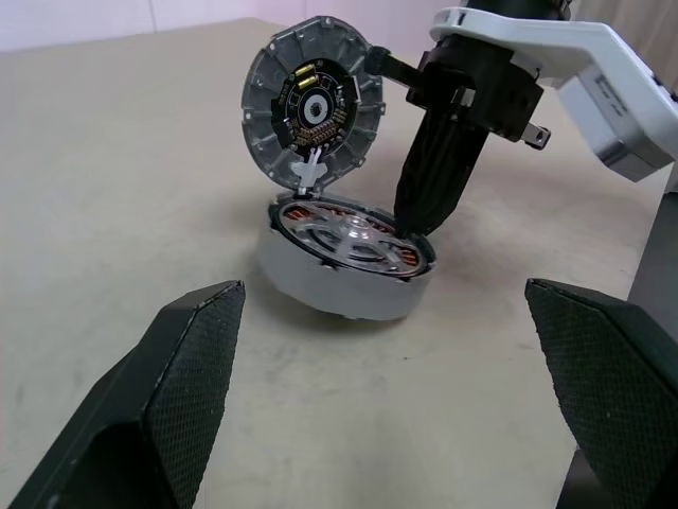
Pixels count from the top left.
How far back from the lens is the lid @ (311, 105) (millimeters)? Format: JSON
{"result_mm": 219}
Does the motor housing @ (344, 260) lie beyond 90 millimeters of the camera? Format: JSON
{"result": true}
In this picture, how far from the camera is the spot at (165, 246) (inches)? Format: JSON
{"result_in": 10.0}
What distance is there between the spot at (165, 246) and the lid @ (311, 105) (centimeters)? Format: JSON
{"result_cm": 12.2}
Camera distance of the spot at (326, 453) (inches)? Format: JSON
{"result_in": 6.3}
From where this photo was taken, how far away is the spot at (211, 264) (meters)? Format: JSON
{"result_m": 0.243}
